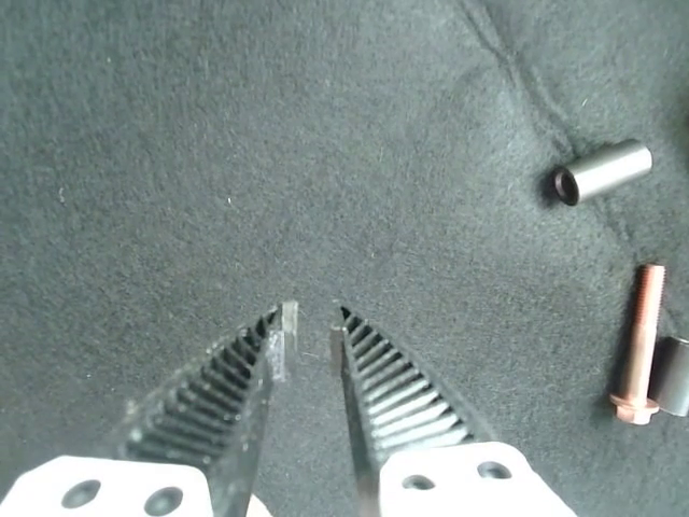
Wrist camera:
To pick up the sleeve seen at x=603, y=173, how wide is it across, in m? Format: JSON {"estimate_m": 0.016}
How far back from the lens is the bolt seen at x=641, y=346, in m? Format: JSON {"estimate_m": 0.211}
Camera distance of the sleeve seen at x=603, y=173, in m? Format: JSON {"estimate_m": 0.188}
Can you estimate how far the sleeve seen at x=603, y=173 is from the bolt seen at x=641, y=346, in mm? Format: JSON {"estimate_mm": 79}
